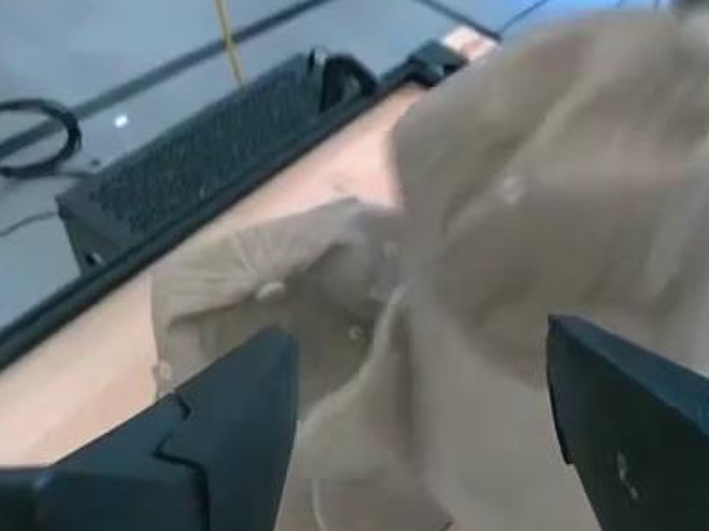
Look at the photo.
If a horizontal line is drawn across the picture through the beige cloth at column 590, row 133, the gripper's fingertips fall below it.
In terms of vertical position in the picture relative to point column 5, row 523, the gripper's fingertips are further up.
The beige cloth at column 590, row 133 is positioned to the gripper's right.
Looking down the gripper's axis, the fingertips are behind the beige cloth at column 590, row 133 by 7.2 cm.
